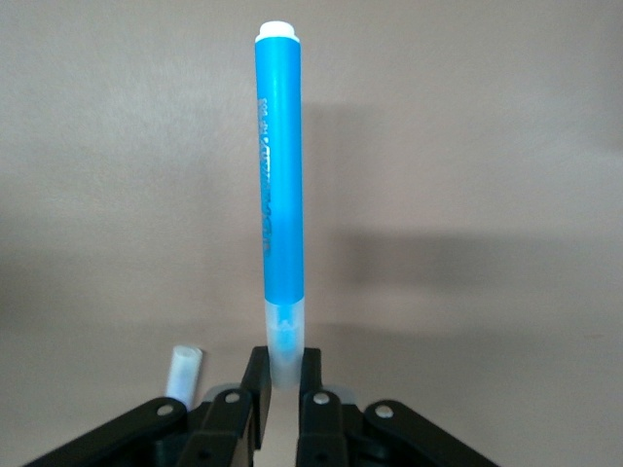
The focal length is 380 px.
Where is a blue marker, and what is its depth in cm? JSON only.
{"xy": [277, 48], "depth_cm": 11.5}
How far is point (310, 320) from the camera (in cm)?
21.7
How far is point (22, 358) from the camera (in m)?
0.221
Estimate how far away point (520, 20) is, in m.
0.193
